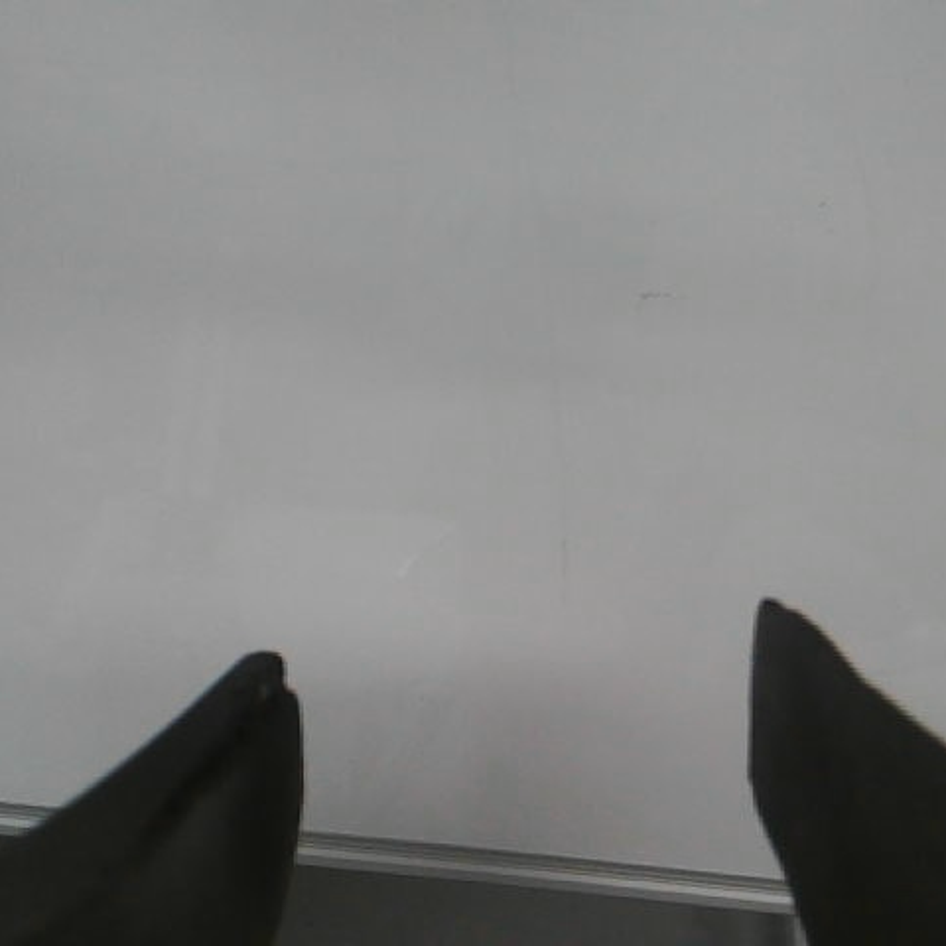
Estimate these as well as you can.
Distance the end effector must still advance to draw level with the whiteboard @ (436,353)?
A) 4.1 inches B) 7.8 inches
B)

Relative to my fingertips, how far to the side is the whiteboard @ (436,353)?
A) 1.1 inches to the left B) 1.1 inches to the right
A)

